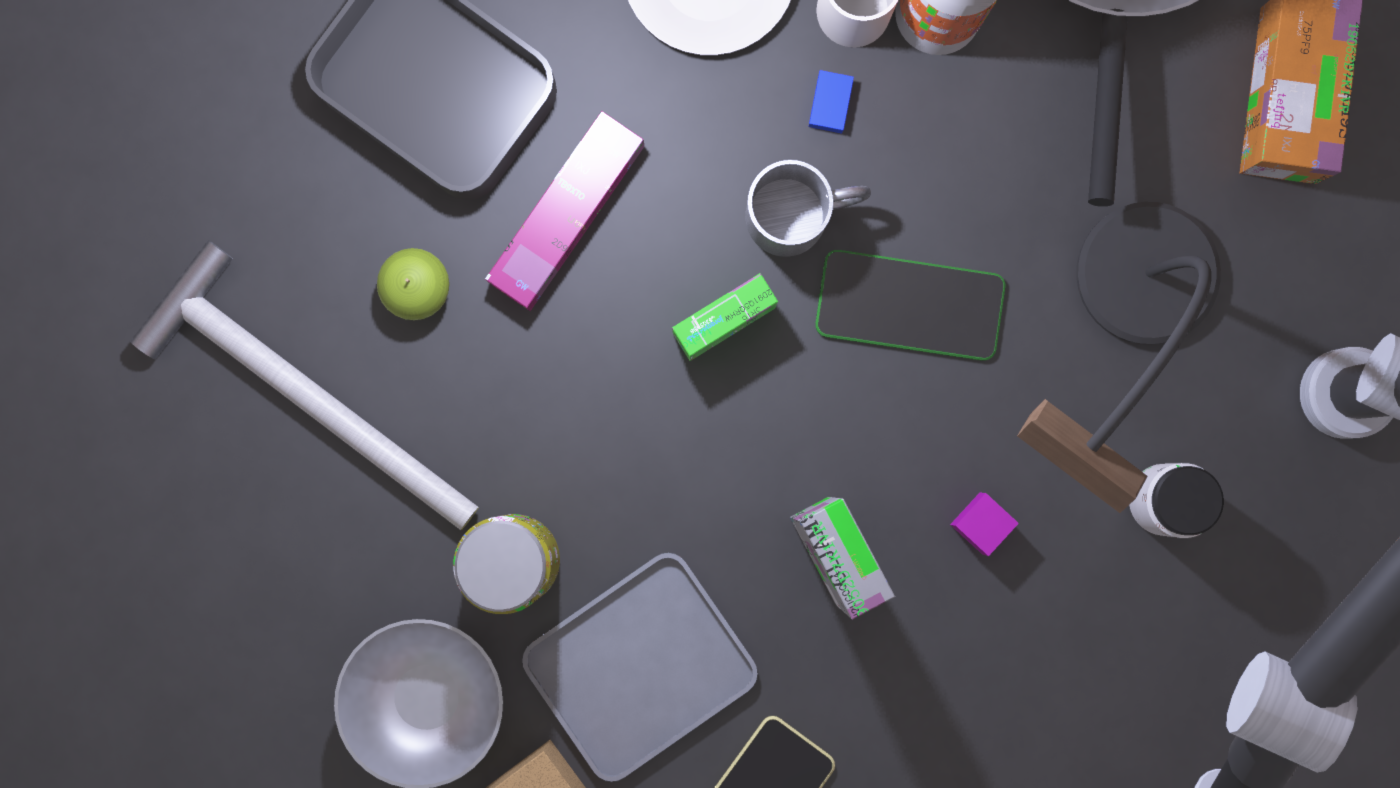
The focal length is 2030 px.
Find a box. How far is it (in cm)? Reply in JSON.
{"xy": [725, 317], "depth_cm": 170.3}
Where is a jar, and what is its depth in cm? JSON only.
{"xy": [506, 563], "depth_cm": 162.7}
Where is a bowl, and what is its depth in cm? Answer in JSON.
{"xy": [418, 703], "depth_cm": 175.6}
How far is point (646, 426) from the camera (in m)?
1.770
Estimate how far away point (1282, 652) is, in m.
1.763
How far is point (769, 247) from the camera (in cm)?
173.9
